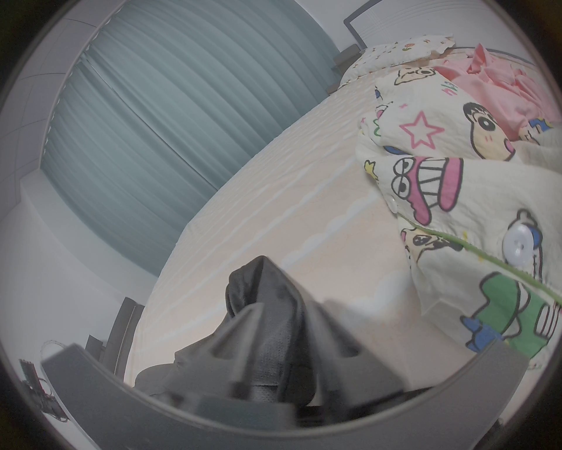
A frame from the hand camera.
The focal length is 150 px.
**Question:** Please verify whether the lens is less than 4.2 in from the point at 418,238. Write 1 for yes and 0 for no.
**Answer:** 1

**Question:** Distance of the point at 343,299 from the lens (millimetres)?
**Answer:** It's about 95 mm away.

